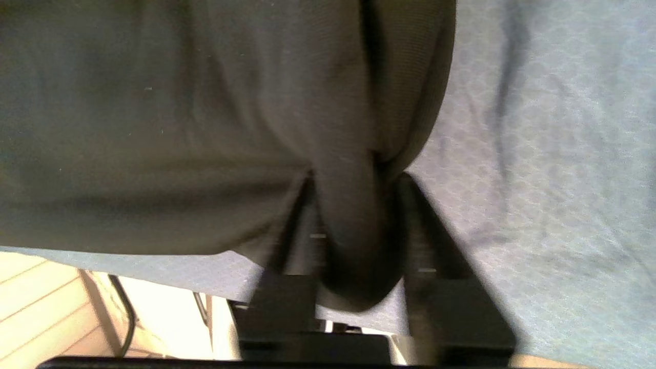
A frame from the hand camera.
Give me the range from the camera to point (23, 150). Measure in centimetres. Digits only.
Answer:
20.7
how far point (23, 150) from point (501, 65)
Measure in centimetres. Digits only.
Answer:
27.5
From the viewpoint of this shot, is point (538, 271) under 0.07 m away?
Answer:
No.
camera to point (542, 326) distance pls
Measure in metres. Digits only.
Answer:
0.184
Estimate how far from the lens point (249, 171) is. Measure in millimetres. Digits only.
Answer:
170
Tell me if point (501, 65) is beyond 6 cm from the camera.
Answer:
Yes.
